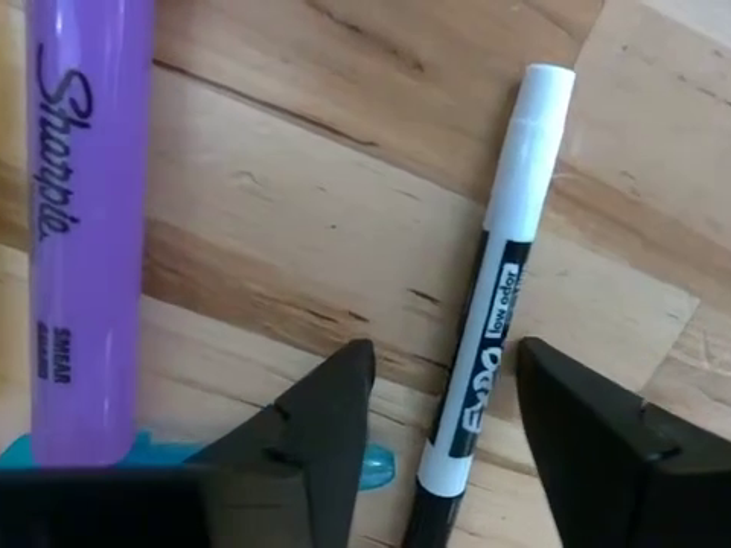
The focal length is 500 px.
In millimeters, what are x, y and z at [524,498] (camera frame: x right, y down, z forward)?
(34, 48, 102)

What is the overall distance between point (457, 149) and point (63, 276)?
63mm

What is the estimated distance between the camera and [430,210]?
80 mm

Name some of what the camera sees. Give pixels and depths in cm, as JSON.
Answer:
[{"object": "purple marker", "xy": [84, 213], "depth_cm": 7.4}, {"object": "white-capped black marker", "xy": [492, 305], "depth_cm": 8.2}]

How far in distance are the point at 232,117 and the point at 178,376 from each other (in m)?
0.047

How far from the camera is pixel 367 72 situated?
0.238 ft

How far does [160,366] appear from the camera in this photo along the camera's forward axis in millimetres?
91

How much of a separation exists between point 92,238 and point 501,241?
63 millimetres

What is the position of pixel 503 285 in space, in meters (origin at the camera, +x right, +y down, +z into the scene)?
(0.023, 0.002, 0.081)

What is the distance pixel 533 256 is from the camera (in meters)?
0.083

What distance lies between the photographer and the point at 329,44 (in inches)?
2.82

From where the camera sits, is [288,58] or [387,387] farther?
[387,387]

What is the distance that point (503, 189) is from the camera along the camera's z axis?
0.077 meters

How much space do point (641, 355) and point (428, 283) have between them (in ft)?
0.143

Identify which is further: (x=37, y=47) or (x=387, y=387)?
(x=387, y=387)

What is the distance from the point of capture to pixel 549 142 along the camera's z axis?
7.4 cm

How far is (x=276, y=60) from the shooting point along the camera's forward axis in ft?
0.237
